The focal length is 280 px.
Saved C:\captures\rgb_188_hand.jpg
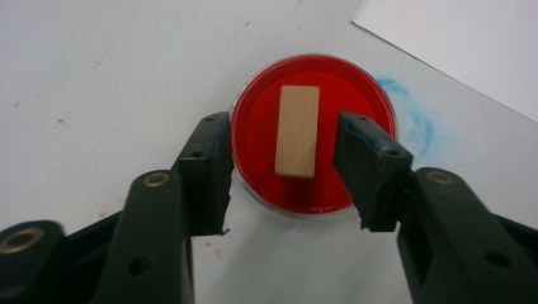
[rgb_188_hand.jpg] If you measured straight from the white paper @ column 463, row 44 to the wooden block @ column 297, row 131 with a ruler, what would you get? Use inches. Close to 4.3 inches.
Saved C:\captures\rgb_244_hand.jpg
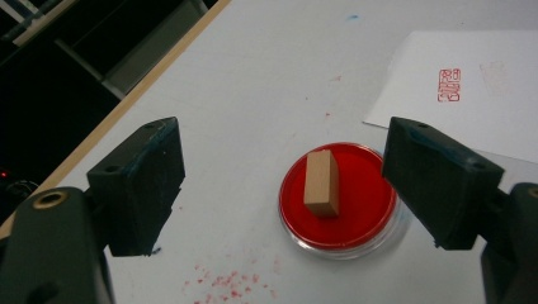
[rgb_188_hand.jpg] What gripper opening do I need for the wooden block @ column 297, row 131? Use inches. About 0.6 inches, judging by the image.
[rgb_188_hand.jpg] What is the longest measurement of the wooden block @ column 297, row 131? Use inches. My estimate is 1.4 inches.
